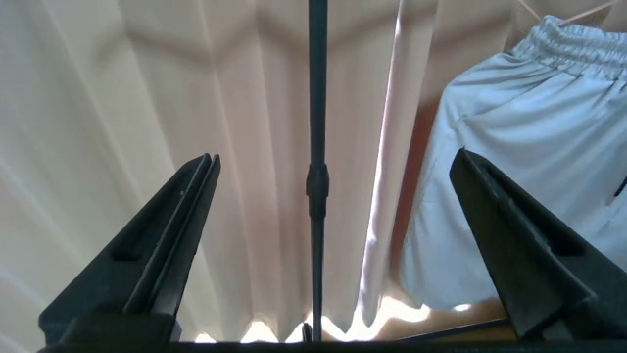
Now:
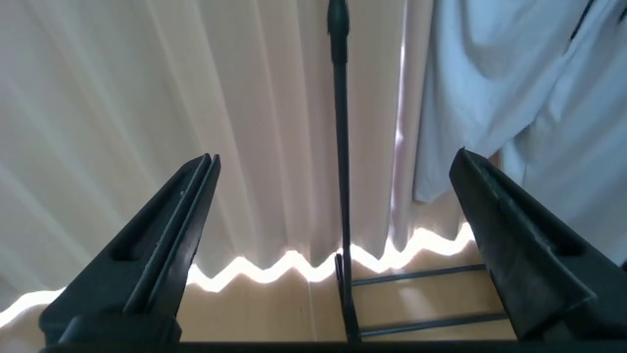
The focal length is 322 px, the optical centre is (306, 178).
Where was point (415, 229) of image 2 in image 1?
[384, 304]
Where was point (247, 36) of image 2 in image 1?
[219, 150]
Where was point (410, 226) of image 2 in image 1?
[379, 301]
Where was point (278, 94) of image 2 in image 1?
[250, 197]
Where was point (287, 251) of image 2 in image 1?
[253, 324]
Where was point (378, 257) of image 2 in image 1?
[345, 330]
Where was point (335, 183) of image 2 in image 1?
[306, 268]
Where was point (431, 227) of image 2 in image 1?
[399, 301]
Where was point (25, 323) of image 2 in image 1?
out of view
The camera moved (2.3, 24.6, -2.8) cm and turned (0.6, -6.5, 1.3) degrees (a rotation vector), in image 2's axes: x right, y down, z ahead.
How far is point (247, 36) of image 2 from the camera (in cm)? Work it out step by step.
Same point in image 1: (219, 150)
Lens distortion: small
Corrected for the turn = (219, 150) rotated by (-0.6, 6.5, -1.3) degrees = (257, 156)
Parallax in y = 156 - 36 = 120 px
Pixels from centre = 156 - 178 = -22 px
Depth = (focal length · move down - pixels from centre · move ahead) / parallax = (322 · 24.6 - (-22) · (-2.8)) / 120 = (7921.2 - 61.6) / 120 = 7859.6 / 120 = 65.5 cm
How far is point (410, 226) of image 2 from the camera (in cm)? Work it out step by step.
Same point in image 1: (379, 301)
Lens distortion: small
Corrected for the turn = (379, 301) rotated by (-0.6, 6.5, -1.3) degrees = (422, 307)
Parallax in y = 307 - 226 = 81 px
Pixels from centre = 307 - 178 = 129 px
Depth = (focal length · move down - pixels from centre · move ahead) / parallax = (322 · 24.6 - 129 · (-2.8)) / 81 = (7921.2 - (-361.2)) / 81 = 8282.4 / 81 = 102.3 cm
